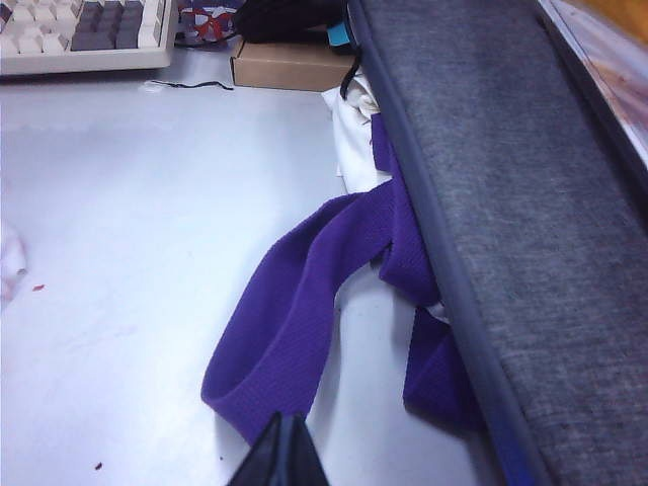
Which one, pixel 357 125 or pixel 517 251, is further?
pixel 357 125

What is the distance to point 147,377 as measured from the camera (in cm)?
22.8

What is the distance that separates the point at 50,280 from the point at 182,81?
0.879 ft

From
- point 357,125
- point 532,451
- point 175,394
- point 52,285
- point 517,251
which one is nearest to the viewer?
point 532,451

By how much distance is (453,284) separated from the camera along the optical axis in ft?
0.59

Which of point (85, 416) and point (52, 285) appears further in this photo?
point (52, 285)

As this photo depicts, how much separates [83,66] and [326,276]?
33.8 cm

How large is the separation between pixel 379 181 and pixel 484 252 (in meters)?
0.12

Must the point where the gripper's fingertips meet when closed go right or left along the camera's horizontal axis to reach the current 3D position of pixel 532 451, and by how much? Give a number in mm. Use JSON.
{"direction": "right", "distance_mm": 66}

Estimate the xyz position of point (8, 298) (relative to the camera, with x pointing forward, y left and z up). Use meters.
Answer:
(0.257, 0.178, -0.031)

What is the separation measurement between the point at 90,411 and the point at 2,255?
0.13m

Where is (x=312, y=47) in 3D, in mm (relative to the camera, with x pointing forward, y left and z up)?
(473, 18, 199)

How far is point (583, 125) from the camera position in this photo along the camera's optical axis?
25.2cm

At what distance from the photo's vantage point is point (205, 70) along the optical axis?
48.5 cm

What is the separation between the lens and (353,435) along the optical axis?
8.44 inches

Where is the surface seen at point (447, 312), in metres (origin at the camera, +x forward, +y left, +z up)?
(0.185, -0.047, -0.028)

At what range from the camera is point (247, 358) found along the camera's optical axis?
0.23 meters

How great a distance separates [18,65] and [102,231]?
0.23 meters

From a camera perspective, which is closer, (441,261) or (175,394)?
(441,261)

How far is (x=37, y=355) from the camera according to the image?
232 mm

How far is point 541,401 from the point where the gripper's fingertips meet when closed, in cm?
8.5

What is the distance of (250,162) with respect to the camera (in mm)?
368

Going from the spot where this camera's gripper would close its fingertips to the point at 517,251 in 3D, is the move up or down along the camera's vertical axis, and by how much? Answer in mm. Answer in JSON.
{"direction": "up", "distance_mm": 33}

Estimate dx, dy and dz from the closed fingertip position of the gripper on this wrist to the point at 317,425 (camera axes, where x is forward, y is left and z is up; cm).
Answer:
(12.2, -0.3, -5.0)

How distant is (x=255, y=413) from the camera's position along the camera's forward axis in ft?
0.62

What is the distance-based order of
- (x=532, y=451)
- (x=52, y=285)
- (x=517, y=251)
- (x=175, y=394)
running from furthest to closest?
(x=52, y=285)
(x=175, y=394)
(x=517, y=251)
(x=532, y=451)

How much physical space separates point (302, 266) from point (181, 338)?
3.09 inches
